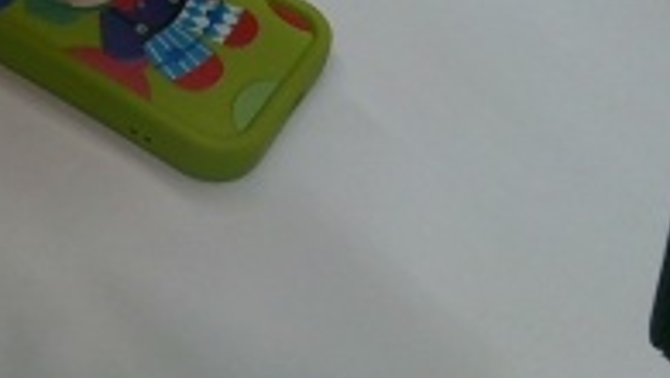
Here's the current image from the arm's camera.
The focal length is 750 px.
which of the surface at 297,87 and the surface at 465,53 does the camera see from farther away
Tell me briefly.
The surface at 465,53 is farther.
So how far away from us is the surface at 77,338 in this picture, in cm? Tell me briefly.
About 15.7 centimetres from the camera.
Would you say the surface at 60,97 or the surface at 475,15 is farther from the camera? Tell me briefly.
The surface at 475,15 is farther.
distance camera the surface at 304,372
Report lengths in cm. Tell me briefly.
17.3 centimetres from the camera.
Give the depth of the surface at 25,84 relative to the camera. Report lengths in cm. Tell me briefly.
About 19.2 centimetres.
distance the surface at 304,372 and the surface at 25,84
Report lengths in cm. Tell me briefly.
~10.5 centimetres
